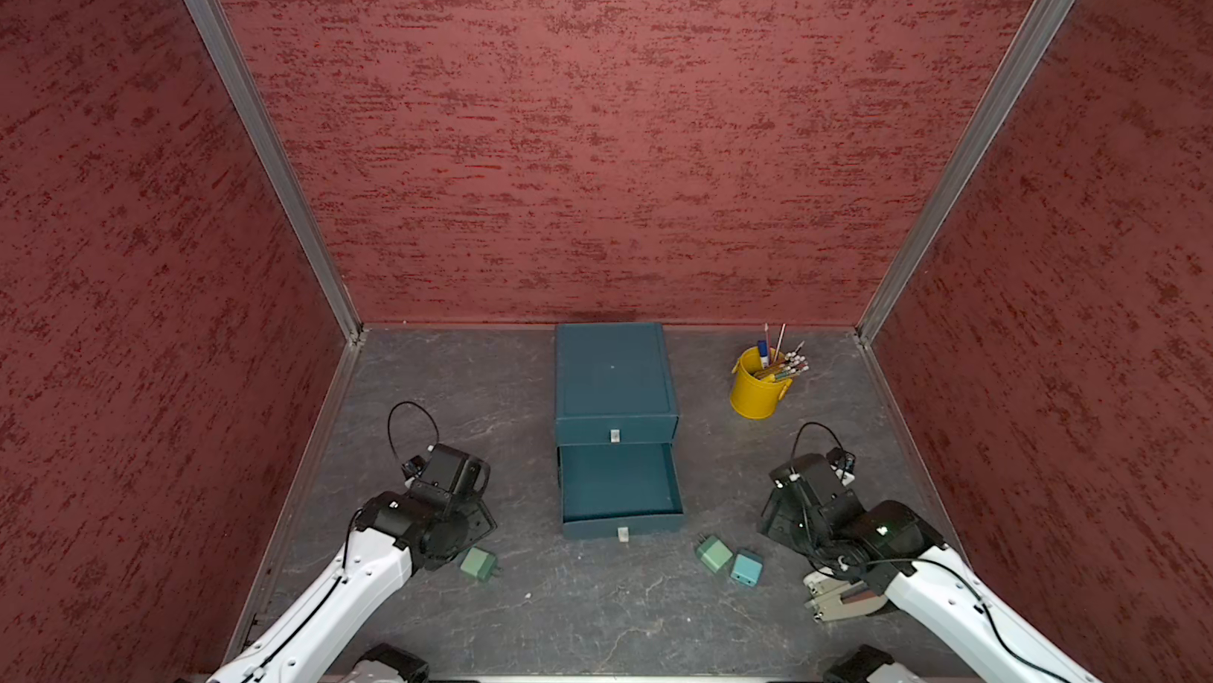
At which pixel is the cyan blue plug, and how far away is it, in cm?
(747, 570), 86.7 cm
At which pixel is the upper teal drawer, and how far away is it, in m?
(585, 429), 0.828 m
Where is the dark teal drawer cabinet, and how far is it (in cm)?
(621, 434), 83.1 cm
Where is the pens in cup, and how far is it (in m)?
(783, 363), 0.951 m
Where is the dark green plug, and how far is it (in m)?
(478, 562), 0.868 m
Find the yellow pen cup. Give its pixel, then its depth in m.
(754, 398), 1.039 m
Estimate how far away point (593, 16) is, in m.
0.778
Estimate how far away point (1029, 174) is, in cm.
82.3
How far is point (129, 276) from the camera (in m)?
0.658
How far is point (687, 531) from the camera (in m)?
0.928
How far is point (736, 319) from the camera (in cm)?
126.2
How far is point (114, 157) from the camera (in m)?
0.640
